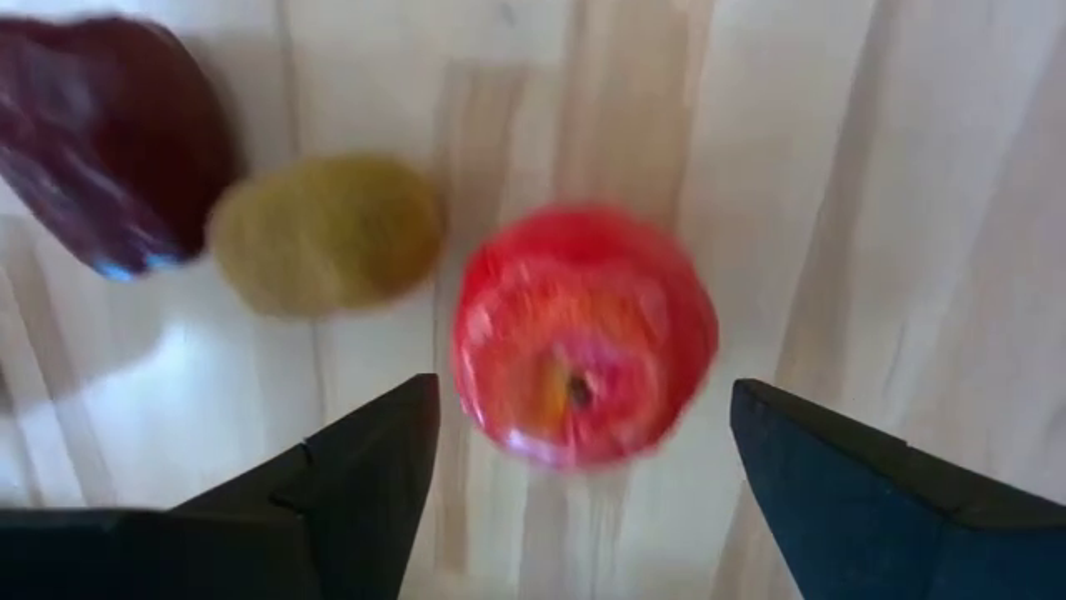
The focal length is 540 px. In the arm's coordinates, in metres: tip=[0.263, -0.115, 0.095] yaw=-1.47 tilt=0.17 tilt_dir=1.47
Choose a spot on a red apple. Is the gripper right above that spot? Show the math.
Red apple: at (583, 335)
Where the gripper would land: (596, 351)
Gap right in the picture ≈ -0.003 m
Gap up in the picture ≈ 0.004 m
Picture right, in the arm's axes = (cos(yaw), sin(yaw)) = (cos(-1.47), sin(-1.47)) = (0.101, -0.995)
Picture up, in the arm's axes = (-sin(yaw), cos(yaw)) = (0.995, 0.101)
Move = gap right * picture right + gap up * picture up = -0.003 * (0.101, -0.995) + 0.004 * (0.995, 0.101) = (0.004, 0.003) m
Goal = tip + move = (0.263, -0.115) + (0.004, 0.003) = (0.267, -0.112) m
Length of the move = sqrt(0.004^2 + 0.003^2) = 0.005 m
Lined up (within 0.02 m)? 0.005 < 0.02, so yes
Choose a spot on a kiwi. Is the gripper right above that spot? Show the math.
Kiwi: at (325, 235)
Where the gripper would land: (596, 351)
Gap right in the picture ≈ -0.080 m
Gap up in the picture ≈ 0.023 m
Picture right, in the arm's axes = (cos(yaw), sin(yaw)) = (cos(-1.47), sin(-1.47)) = (0.101, -0.995)
Picture up, in the arm's axes = (-sin(yaw), cos(yaw)) = (0.995, 0.101)
Move = gap right * picture right + gap up * picture up = -0.080 * (0.101, -0.995) + 0.023 * (0.995, 0.101) = (0.015, 0.082) m
Goal = tip + move = (0.263, -0.115) + (0.015, 0.082) = (0.278, -0.033) m
Length of the move = sqrt(0.015^2 + 0.082^2) = 0.083 m
Lined up (within 0.02 m)? 0.083 >= 0.02, so no
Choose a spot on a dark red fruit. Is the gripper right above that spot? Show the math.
Dark red fruit: at (109, 140)
Where the gripper would land: (596, 351)
Gap right in the picture ≈ -0.146 m
Gap up in the picture ≈ 0.051 m
Picture right, in the arm's axes = (cos(yaw), sin(yaw)) = (cos(-1.47), sin(-1.47)) = (0.101, -0.995)
Picture up, in the arm's axes = (-sin(yaw), cos(yaw)) = (0.995, 0.101)
Move = gap right * picture right + gap up * picture up = -0.146 * (0.101, -0.995) + 0.051 * (0.995, 0.101) = (0.036, 0.150) m
Goal = tip + move = (0.263, -0.115) + (0.036, 0.150) = (0.299, 0.035) m
Length of the move = sqrt(0.036^2 + 0.150^2) = 0.154 m
Lined up (within 0.02 m)? 0.154 >= 0.02, so no
